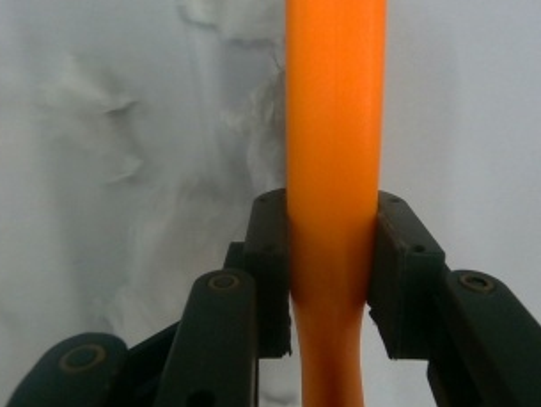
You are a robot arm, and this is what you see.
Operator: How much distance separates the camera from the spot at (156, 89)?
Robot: approximately 15.7cm
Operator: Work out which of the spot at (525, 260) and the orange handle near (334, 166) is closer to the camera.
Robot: the orange handle near (334, 166)
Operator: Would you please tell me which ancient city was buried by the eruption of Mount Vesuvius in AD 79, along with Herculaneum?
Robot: Pompeii was buried along with Herculaneum in that eruption.
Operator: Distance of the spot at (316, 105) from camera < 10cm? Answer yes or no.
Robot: yes
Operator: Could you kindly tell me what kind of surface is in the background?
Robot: A plain whitish surface.
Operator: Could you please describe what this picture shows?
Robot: A dark two-fingered gripper is holding or closing around a smooth, bright orange, handle-like object above a white surface with some crumpled white material on it.
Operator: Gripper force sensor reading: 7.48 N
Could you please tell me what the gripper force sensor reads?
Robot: The gripper force sensor reads 7.48 N.
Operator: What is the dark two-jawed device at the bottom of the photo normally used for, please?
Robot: Gripping and holding objects.
